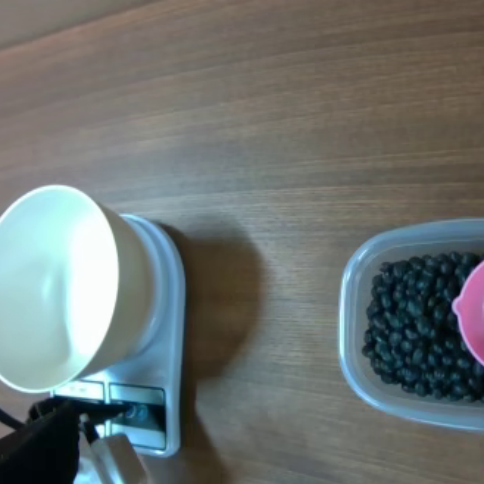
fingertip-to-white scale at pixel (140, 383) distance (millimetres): 373
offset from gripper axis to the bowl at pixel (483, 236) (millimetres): right by 103 and down by 33
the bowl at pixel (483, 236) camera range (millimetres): 287
